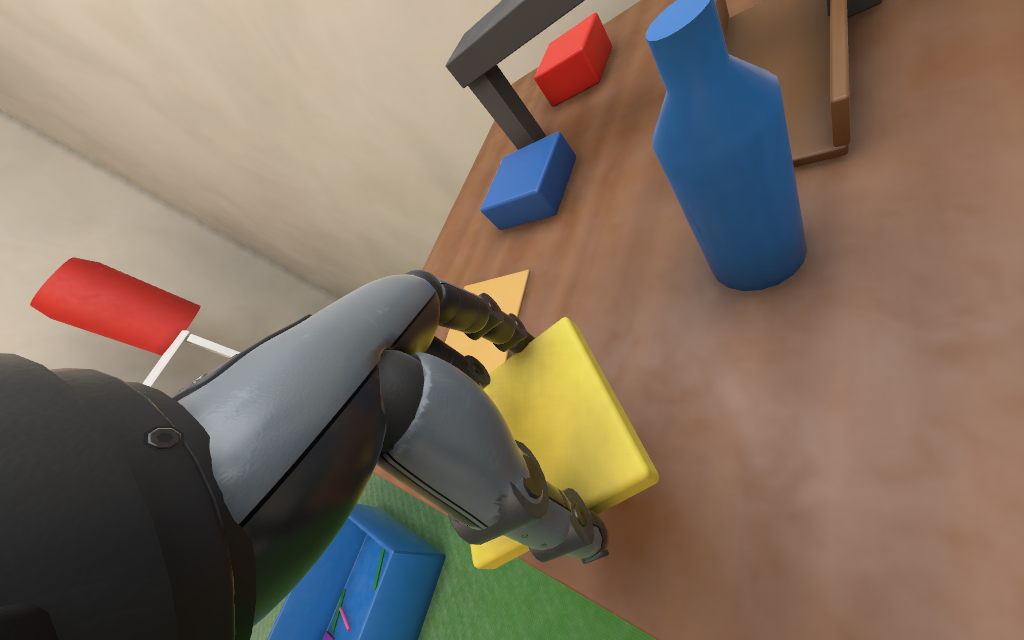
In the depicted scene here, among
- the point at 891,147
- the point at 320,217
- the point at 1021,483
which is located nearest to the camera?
the point at 1021,483

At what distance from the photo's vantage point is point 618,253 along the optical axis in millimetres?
309

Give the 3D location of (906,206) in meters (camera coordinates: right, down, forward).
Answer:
(0.212, -0.061, 0.194)

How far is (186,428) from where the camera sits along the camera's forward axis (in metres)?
0.052

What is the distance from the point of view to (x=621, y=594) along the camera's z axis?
0.191 m

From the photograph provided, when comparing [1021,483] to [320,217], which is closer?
[1021,483]

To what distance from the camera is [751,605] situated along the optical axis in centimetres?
15.9

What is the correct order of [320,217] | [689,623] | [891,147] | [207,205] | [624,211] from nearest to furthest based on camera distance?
[689,623] → [891,147] → [624,211] → [320,217] → [207,205]

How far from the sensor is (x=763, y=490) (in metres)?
0.175

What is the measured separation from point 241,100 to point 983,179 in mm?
1580

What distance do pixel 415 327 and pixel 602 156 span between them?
363mm

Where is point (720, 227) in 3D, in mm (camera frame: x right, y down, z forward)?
(108, -48, 187)

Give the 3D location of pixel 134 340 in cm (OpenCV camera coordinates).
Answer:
(-167.1, 9.1, 160.0)

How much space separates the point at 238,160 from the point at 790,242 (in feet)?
6.243

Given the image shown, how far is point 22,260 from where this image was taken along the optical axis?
1.797 metres

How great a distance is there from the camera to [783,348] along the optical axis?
198mm

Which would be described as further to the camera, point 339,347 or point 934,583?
point 934,583

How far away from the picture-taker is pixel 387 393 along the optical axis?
0.263 ft

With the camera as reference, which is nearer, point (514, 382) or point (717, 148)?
point (717, 148)

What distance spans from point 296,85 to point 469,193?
0.832 metres

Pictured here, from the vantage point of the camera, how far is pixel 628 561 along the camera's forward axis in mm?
196

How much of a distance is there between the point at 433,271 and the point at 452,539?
3.563 ft

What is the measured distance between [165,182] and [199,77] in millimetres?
1199
